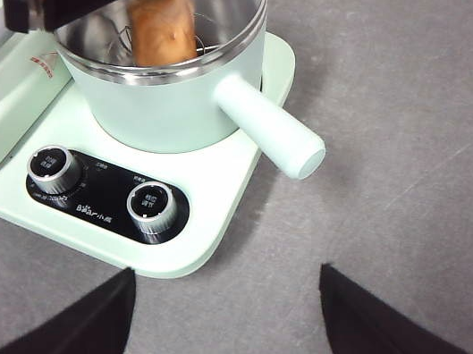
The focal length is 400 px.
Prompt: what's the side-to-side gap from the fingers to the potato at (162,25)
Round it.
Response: left 0.04 m

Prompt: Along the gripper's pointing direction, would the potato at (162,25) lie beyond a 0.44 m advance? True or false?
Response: false

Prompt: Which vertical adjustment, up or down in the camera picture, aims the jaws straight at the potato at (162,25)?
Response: up

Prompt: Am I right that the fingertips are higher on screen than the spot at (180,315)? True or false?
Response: true

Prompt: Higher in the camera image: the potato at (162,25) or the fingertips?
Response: the potato at (162,25)

